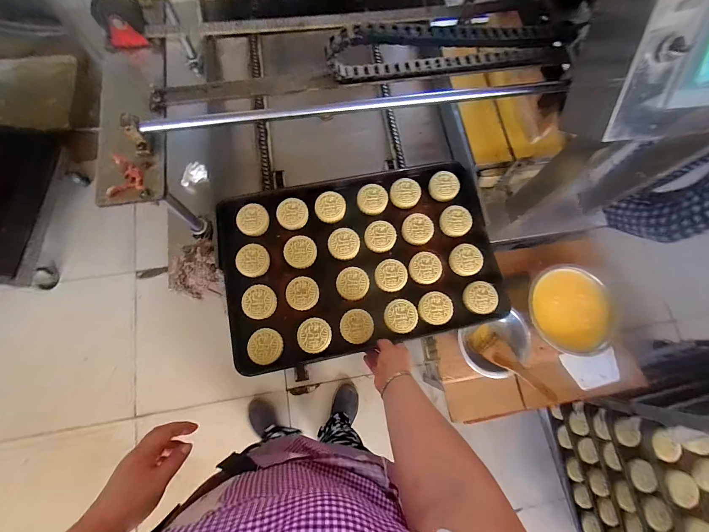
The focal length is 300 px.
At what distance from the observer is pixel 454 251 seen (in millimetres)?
692

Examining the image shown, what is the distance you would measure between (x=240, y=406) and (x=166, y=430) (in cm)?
85.6

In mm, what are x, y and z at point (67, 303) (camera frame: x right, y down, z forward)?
(-1185, 154, 1243)

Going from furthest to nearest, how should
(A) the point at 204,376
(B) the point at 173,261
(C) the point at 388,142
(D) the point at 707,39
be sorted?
(A) the point at 204,376 > (C) the point at 388,142 > (B) the point at 173,261 > (D) the point at 707,39

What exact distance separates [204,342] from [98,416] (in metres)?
0.467

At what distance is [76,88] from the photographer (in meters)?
1.464

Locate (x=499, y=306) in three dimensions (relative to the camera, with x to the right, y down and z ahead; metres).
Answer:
(0.317, 0.089, 0.656)

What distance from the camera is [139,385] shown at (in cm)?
126.2

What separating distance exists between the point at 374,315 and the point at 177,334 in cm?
114.2

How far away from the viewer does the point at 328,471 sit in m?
0.396

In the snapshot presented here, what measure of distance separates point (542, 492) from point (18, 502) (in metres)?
2.013

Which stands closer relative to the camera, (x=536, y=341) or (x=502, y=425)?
(x=536, y=341)

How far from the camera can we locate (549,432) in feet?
3.721

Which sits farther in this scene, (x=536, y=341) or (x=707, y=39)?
(x=536, y=341)

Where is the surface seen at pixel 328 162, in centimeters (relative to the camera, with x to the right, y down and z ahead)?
(-7.3, -29.5, 85.6)

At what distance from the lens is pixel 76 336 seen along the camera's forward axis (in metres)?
1.240

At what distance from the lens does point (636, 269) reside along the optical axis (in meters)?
1.484

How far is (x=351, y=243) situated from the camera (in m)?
0.684

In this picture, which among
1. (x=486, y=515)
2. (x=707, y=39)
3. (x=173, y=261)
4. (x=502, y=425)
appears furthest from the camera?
(x=502, y=425)

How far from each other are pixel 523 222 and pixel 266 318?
648mm

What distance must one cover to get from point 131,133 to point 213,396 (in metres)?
1.347

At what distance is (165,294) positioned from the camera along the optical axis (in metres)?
1.339
